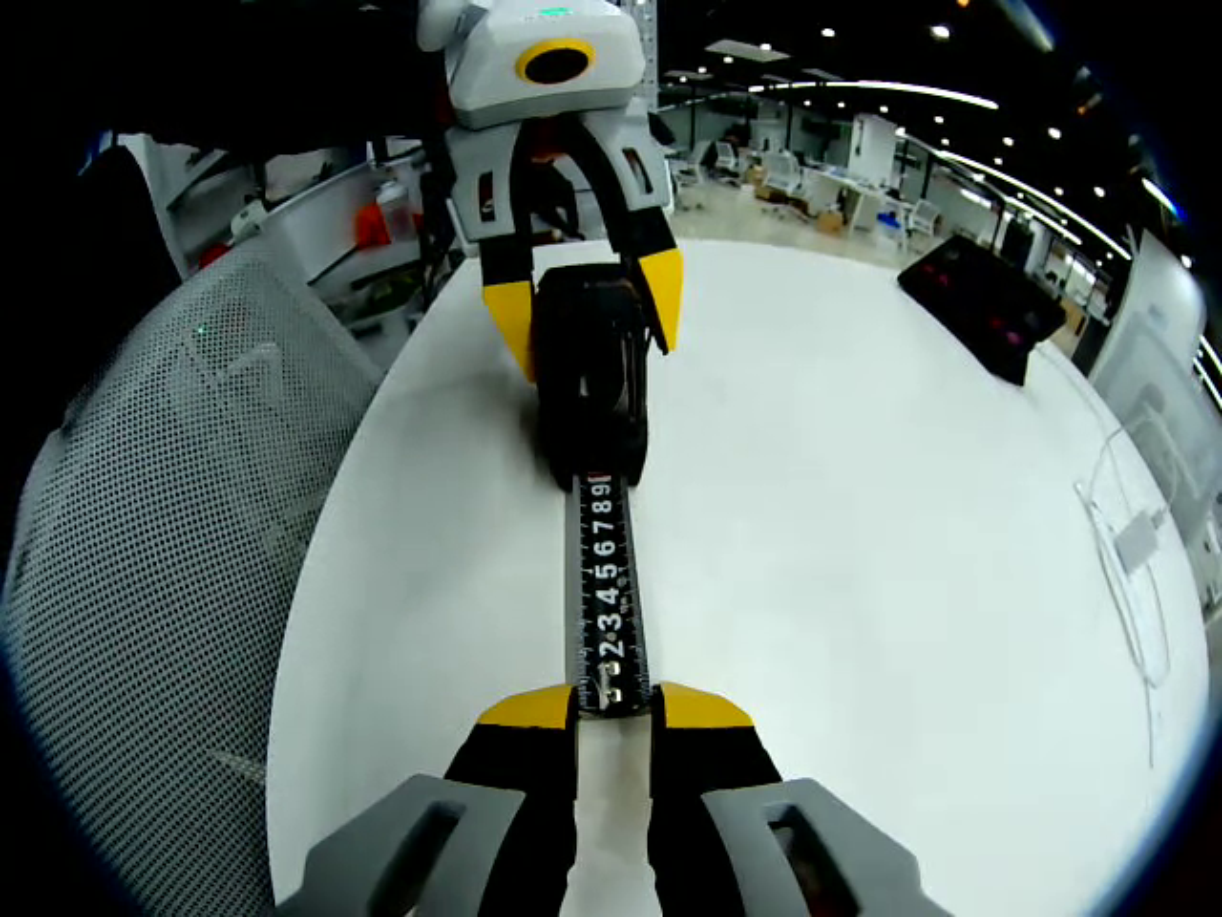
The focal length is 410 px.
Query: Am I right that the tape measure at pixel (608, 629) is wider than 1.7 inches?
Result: no
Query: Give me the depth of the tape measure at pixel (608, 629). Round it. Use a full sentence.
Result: The depth of the tape measure at pixel (608, 629) is 5 inches.
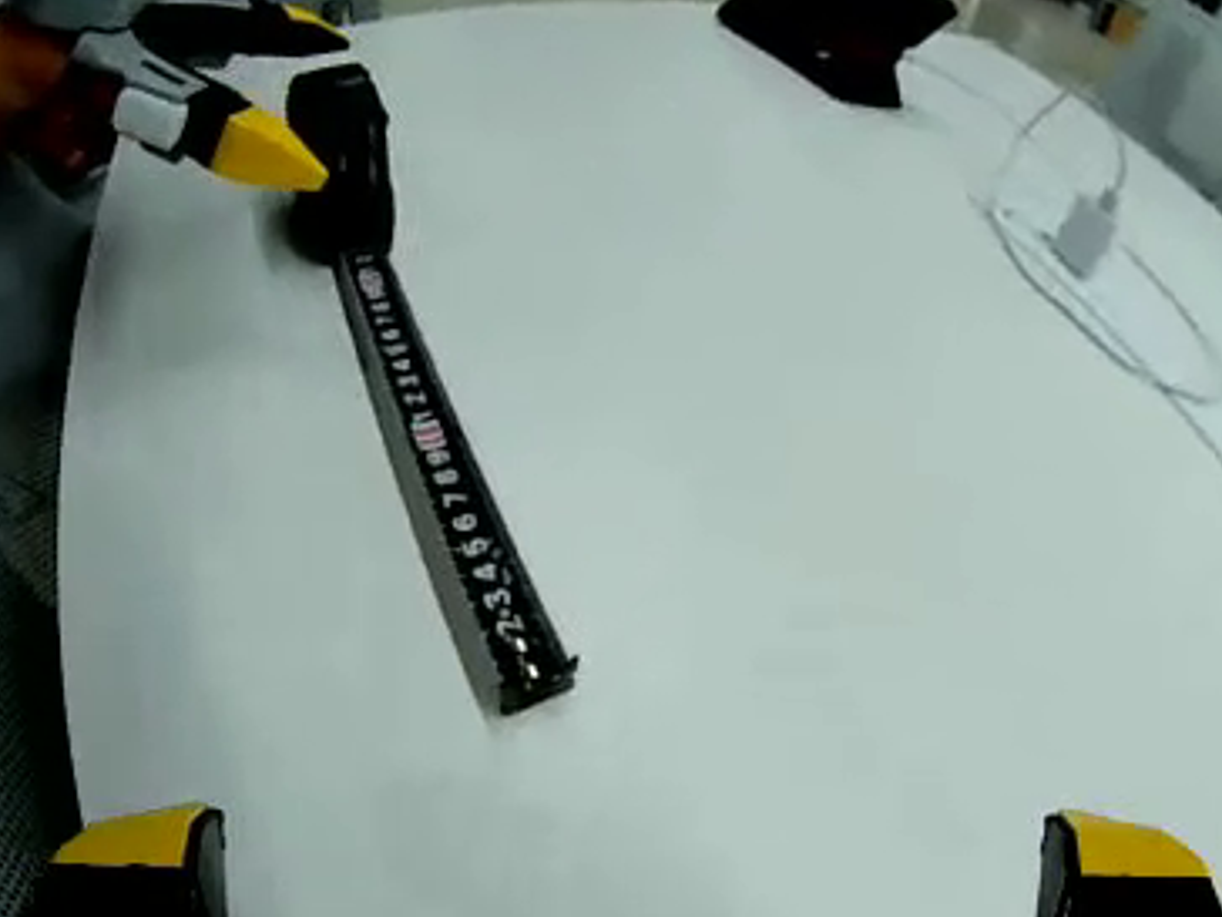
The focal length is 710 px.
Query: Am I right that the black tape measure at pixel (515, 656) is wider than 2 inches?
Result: no
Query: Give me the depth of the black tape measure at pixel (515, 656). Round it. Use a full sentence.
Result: The depth of the black tape measure at pixel (515, 656) is 8 inches.
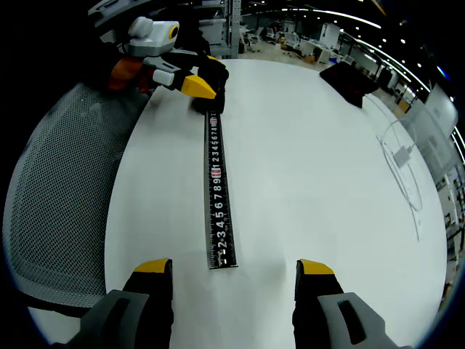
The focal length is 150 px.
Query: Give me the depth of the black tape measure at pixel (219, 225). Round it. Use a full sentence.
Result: The depth of the black tape measure at pixel (219, 225) is 6 inches.
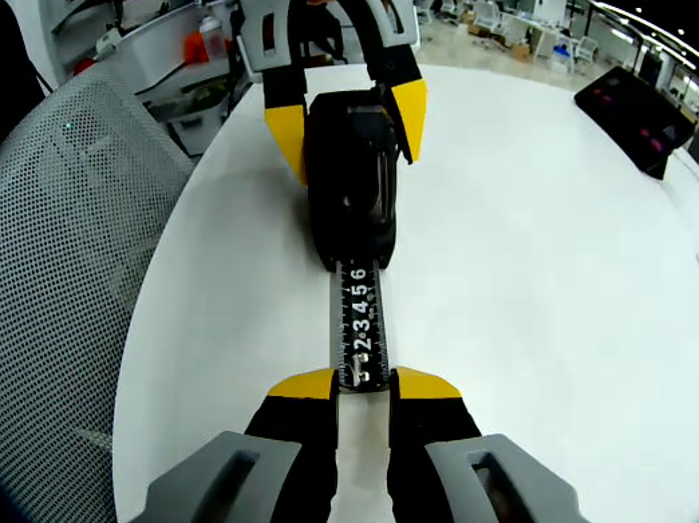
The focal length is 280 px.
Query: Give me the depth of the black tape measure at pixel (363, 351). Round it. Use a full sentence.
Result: The depth of the black tape measure at pixel (363, 351) is 5 inches.
